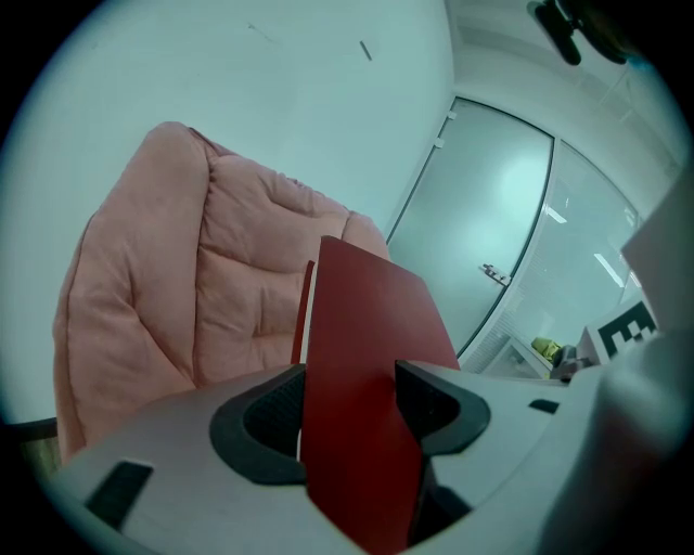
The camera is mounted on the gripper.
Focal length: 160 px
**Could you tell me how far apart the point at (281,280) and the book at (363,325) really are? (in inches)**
11.5 inches

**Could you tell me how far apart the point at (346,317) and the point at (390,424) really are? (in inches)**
2.9 inches

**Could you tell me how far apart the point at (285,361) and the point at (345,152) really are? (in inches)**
26.0 inches

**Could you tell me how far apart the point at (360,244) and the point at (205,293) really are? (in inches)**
15.6 inches

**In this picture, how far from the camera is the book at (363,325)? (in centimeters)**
10.9 centimeters

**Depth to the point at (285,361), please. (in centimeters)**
31.5 centimeters

